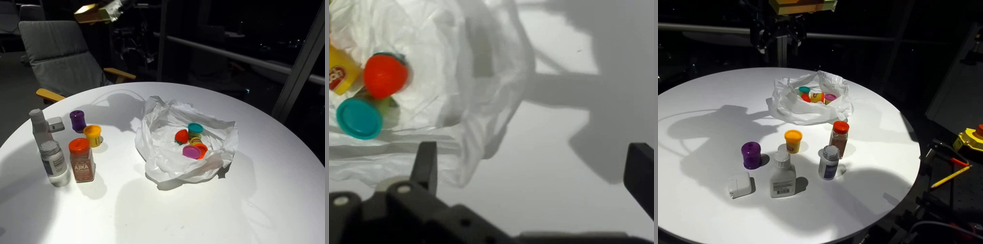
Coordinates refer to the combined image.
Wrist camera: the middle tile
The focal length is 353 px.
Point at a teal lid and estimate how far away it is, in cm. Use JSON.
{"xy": [359, 118], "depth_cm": 37.8}
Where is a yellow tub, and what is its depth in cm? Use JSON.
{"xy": [337, 61], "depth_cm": 37.1}
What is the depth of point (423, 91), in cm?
40.1
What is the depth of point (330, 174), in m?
0.386
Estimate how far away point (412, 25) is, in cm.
36.6
